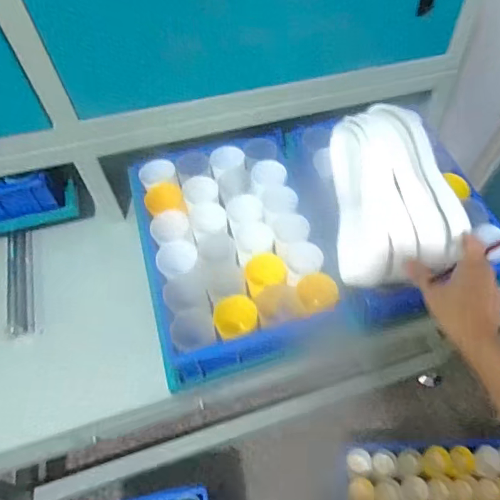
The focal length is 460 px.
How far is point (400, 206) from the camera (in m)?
0.68
